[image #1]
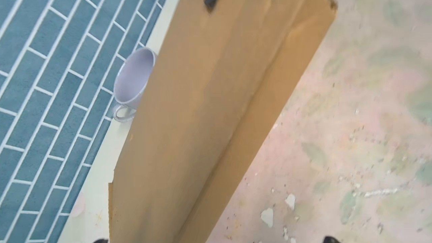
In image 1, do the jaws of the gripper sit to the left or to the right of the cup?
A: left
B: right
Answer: B
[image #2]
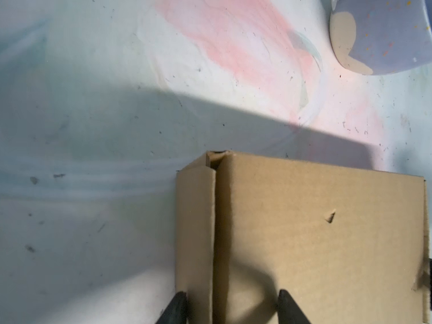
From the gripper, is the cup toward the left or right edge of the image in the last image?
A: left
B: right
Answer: B
